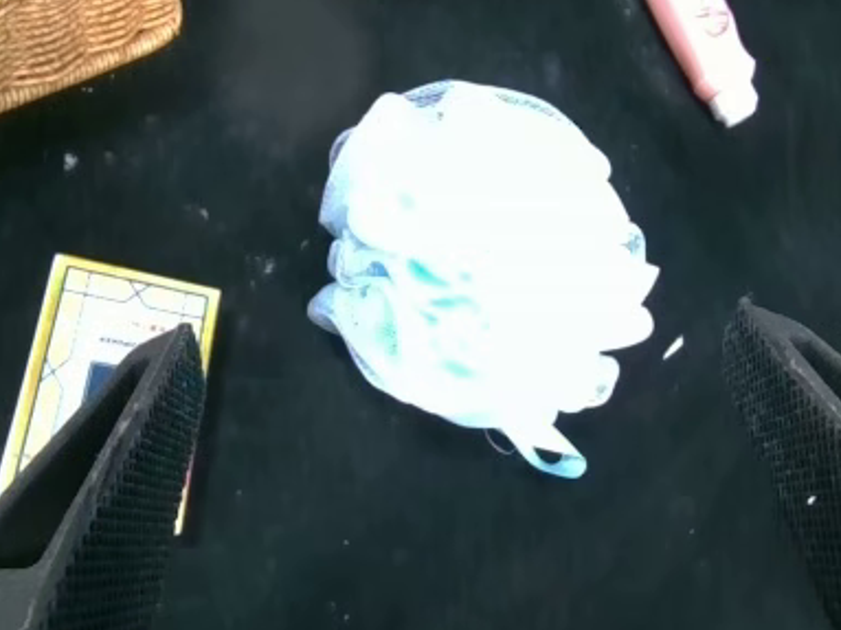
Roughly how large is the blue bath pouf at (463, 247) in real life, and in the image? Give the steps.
Actual size: about 14.9 cm
Edge pixels: (327, 181), (649, 337)
Size in pixels = sqrt((649 - 327)^2 + (337 - 181)^2) = 358 px
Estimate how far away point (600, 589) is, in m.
0.338
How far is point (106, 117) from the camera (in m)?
0.305
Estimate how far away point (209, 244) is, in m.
0.309
